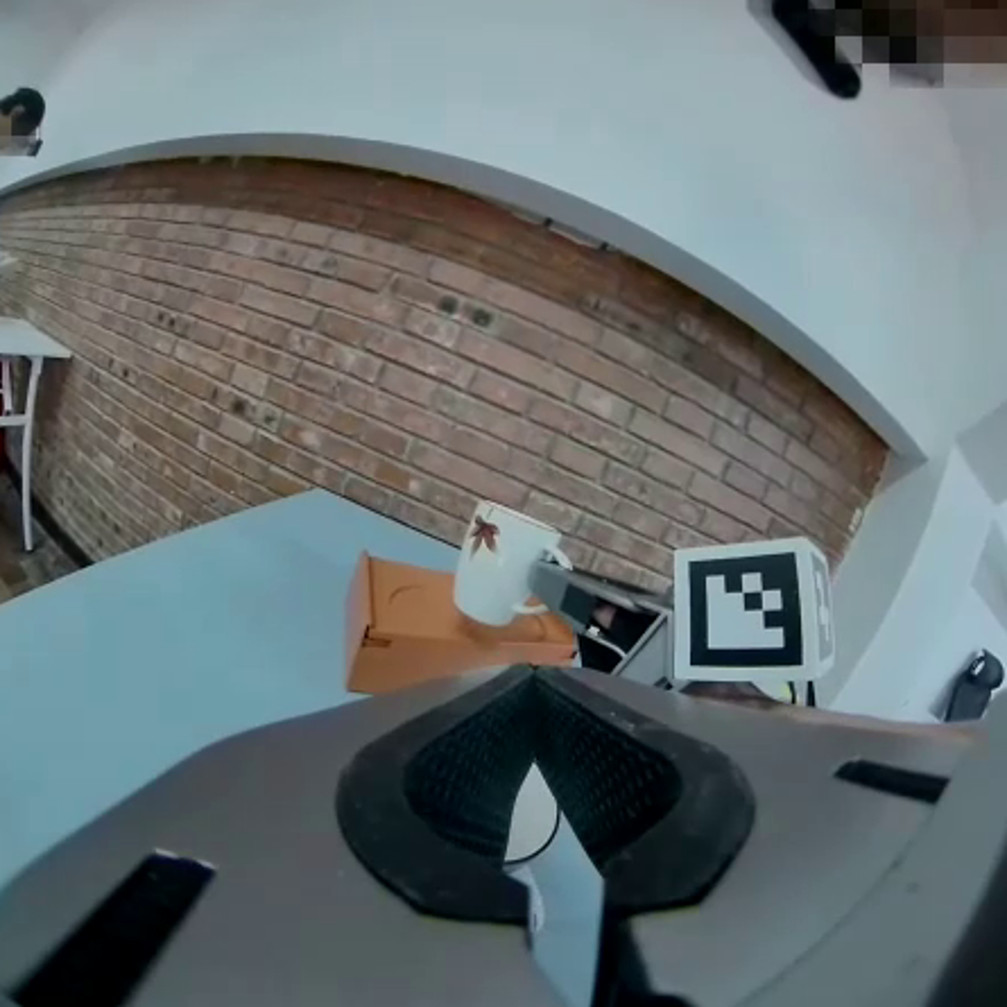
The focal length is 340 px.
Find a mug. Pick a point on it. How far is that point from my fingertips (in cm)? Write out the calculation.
Where the fingertips would meet: at (542, 662), depth ≈ 11.0 cm
Mug: at (501, 548), depth ≈ 26.1 cm
Ahead = object depth - fingertip depth = 26.1 - 11.0 = 15.1 cm
Right of the fingertips ≈ -2.2 cm
Down from the fingertips ≈ -2.0 cm
Distance = √(ahead² + right² + down²) = √(15.1² + (-2.2)² + (-2.0)²) = 15.4 cm
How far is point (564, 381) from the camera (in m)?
0.61
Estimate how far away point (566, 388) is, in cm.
61.7
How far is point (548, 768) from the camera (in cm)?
9.6
